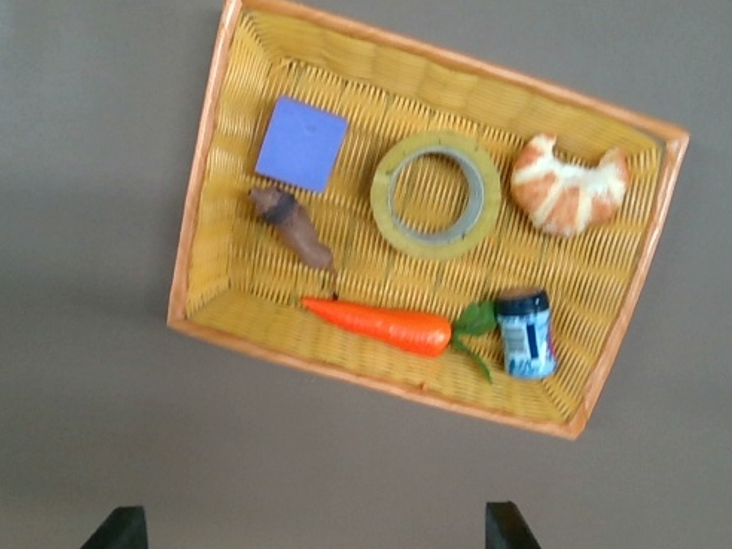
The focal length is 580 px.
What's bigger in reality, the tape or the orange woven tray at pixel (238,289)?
The orange woven tray
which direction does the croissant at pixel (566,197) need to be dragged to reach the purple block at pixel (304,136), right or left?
Left
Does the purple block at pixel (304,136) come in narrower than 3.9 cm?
Nope
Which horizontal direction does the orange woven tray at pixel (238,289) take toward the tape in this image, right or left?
Right
